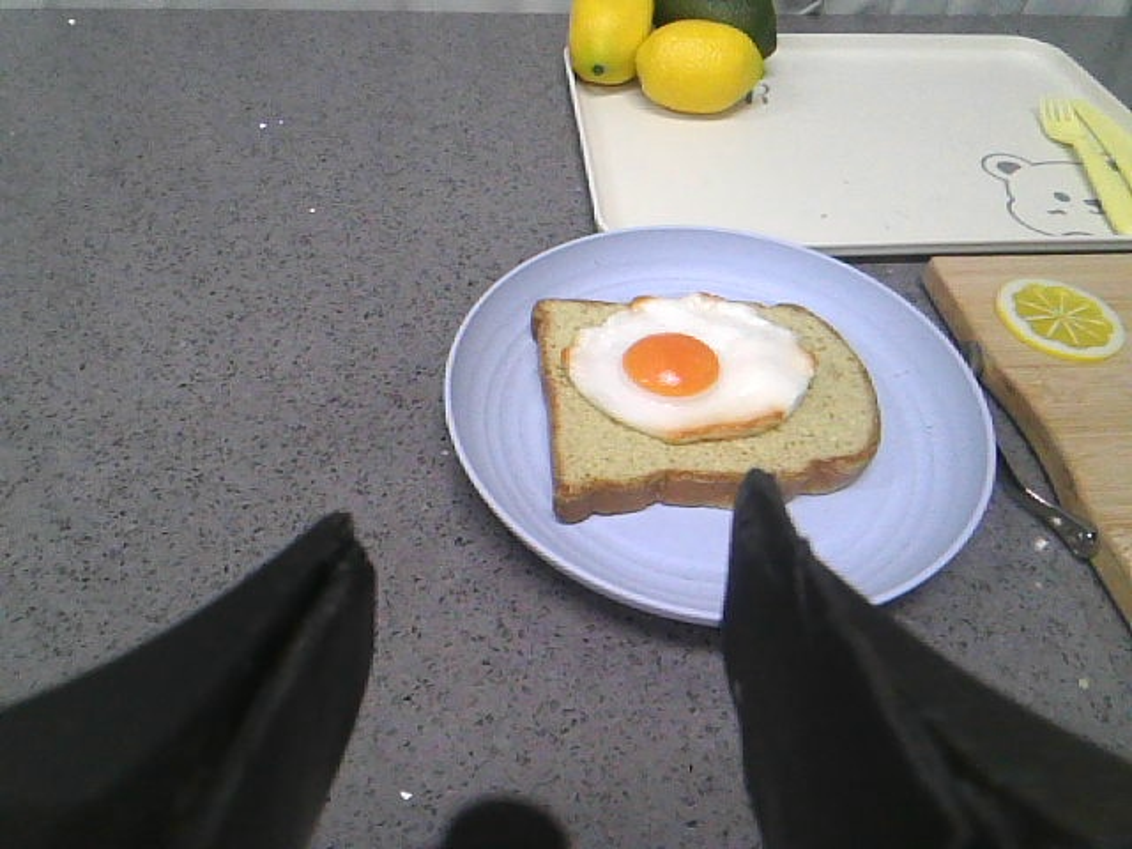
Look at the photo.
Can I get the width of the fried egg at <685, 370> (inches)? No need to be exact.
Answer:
About 4 in.
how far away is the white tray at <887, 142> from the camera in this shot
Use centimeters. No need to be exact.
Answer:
About 57 cm.
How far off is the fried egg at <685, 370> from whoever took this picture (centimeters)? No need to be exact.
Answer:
About 36 cm.
